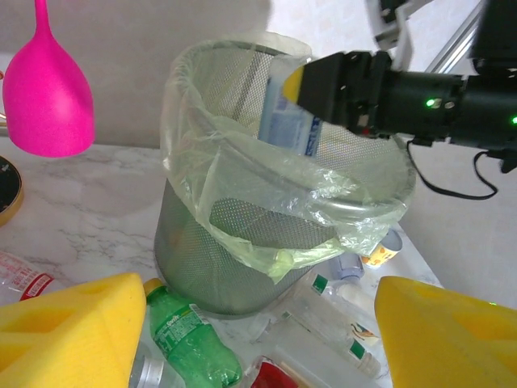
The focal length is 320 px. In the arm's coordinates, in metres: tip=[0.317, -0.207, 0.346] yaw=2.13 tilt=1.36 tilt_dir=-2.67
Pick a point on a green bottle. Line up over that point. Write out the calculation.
Green bottle: at (186, 337)
Where the gripper would land: below the picture
Error right in the picture ≈ 0.029 m
Error up in the picture ≈ 0.097 m
Picture right, in the arm's axes = (cos(yaw), sin(yaw)) = (cos(2.13), sin(2.13)) = (-0.531, 0.848)
Picture up, in the arm's axes = (-sin(yaw), cos(yaw)) = (-0.848, -0.531)
Move = error right × picture right + error up × picture up = 0.029 × (-0.531, 0.848) + 0.097 × (-0.848, -0.531) = (-0.098, -0.027) m
Target = tip + move = (0.317, -0.207) + (-0.098, -0.027) = (0.219, -0.234) m
Length of the move = √((-0.098)² + (-0.027)²) = 0.102 m
Already lined up (within 0.02 m)? 0.102 ≥ 0.02, so no
